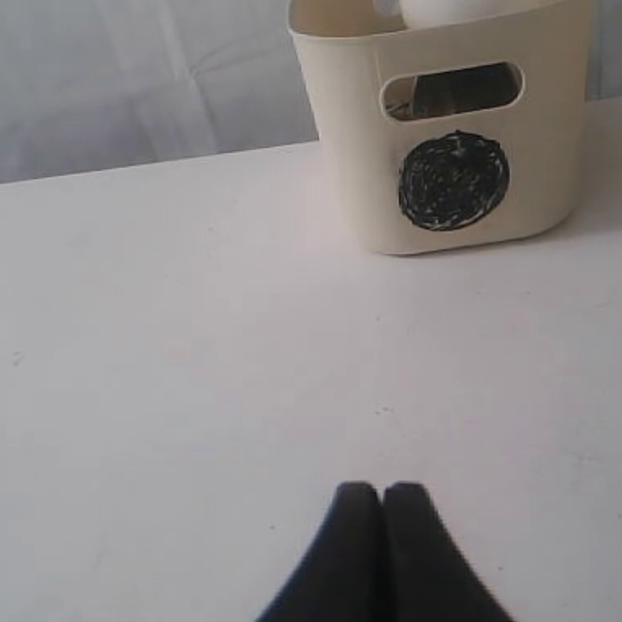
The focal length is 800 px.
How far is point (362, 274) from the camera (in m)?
0.508
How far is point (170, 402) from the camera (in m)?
0.426
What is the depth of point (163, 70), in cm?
74.1
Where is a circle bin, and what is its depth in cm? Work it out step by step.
Pixel: (468, 163)
Endpoints: (315, 113), (583, 113)
Apparent size = 583 − 315 = 268 px
Real size ≈ 15.8 cm
Distance from the camera = focal length × real size / apparent size = 800 × 15.8 / 268 = 47.2 cm
